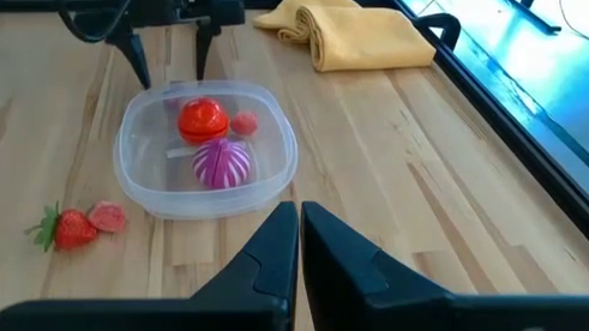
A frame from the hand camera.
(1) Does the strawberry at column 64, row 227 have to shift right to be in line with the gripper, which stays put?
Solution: yes
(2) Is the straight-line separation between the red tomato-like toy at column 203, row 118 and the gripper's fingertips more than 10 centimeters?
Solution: yes
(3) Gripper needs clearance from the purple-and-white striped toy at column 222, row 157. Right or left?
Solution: right
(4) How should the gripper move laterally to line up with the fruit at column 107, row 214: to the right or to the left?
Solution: left
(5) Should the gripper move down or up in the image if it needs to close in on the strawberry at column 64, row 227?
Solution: down
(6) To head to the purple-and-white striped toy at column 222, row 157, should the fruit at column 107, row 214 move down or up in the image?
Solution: up
